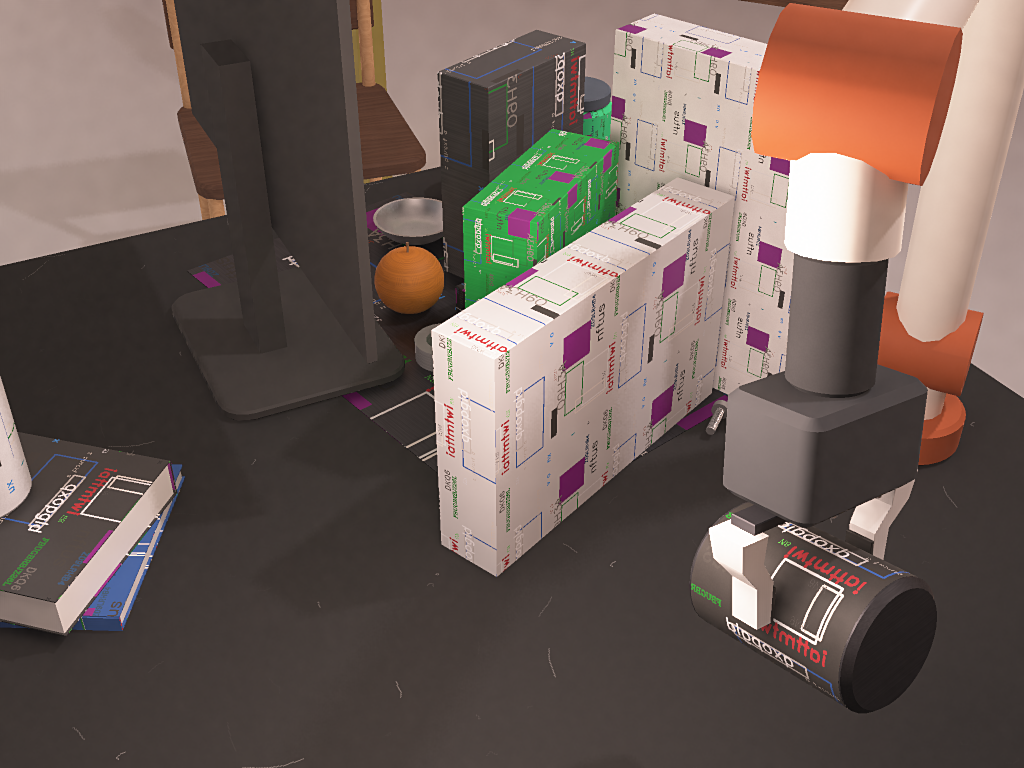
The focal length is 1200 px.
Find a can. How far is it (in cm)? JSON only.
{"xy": [828, 615], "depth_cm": 58.4}
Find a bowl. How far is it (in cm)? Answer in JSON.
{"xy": [411, 220], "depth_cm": 131.3}
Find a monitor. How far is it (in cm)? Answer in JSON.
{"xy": [288, 189], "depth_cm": 94.7}
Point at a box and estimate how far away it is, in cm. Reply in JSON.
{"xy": [576, 370], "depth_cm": 85.2}
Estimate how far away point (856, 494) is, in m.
0.578
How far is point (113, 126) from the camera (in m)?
3.553
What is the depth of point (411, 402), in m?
1.049
